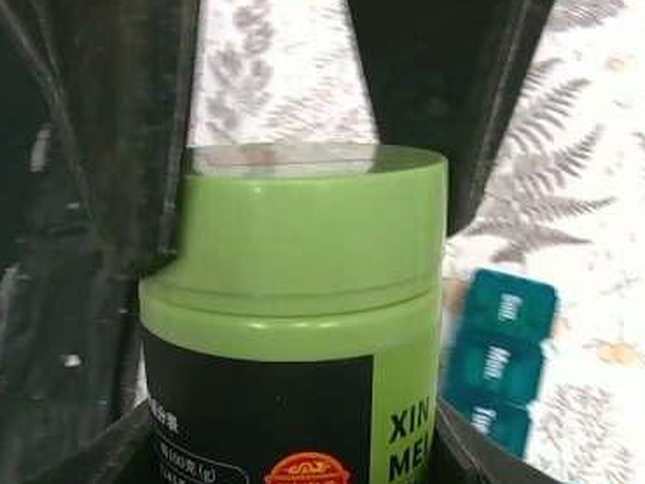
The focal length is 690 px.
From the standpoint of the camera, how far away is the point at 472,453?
105 mm

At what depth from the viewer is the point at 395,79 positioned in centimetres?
12.6

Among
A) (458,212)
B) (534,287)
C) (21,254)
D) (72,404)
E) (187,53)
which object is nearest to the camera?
(187,53)

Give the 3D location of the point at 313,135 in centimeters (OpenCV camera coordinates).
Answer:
(-0.5, -5.7, 38.2)

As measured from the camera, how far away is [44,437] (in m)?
0.32

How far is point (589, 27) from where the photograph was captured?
0.40m

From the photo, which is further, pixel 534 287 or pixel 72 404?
pixel 72 404

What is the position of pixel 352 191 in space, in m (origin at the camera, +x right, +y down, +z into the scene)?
(0.004, -0.006, 0.090)

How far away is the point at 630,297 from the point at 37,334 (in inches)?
11.60

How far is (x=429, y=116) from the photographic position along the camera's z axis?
0.12 m

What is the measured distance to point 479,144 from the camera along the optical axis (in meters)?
0.11

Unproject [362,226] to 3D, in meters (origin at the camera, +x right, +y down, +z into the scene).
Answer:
(0.005, -0.002, 0.091)

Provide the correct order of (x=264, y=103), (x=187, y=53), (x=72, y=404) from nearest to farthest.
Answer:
(x=187, y=53) < (x=72, y=404) < (x=264, y=103)

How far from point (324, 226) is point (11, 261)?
0.32m

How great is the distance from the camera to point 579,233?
345 mm

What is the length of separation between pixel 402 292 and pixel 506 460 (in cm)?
3.1

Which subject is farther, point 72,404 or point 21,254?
point 21,254

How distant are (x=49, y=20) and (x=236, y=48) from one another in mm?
330

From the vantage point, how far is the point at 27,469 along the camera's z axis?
0.32 metres

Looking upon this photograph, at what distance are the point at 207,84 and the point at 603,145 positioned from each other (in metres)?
0.22

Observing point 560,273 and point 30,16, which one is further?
point 560,273

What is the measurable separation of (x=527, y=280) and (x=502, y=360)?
39 mm

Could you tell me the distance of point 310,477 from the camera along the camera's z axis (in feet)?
0.32
